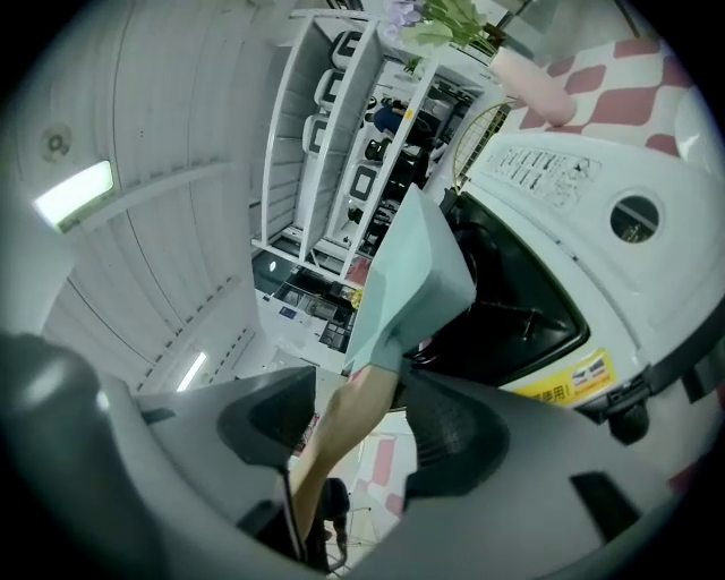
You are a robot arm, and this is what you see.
From the viewpoint of this photo, the point at [395, 159] is 3.1 feet away.
From the viewpoint of this photo, the point at [291, 344] is 14.0 feet away.
The point at [324, 195] is at a depth of 4.4 feet.
In the depth comparison of the point at [252, 278] and the point at [286, 207], the closer one is the point at [286, 207].
The image puts the point at [303, 307] at a depth of 18.1 feet.
The distance of the point at [395, 159] from the point at [397, 197] is about 2.5 feet.
